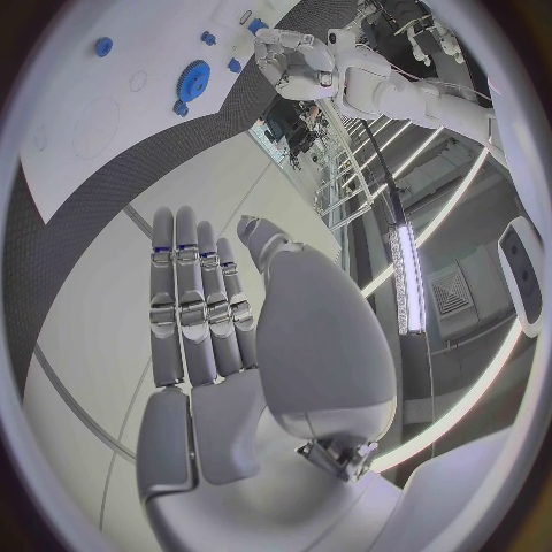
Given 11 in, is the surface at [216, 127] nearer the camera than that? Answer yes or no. No
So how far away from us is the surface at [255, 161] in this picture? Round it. Maybe 49 in.
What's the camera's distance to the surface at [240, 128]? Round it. It's 21 in away.
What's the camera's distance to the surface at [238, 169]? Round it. Depth: 48 in.
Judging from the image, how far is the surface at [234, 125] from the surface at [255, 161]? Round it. Around 35 in.
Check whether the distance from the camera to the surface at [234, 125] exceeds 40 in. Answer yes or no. No
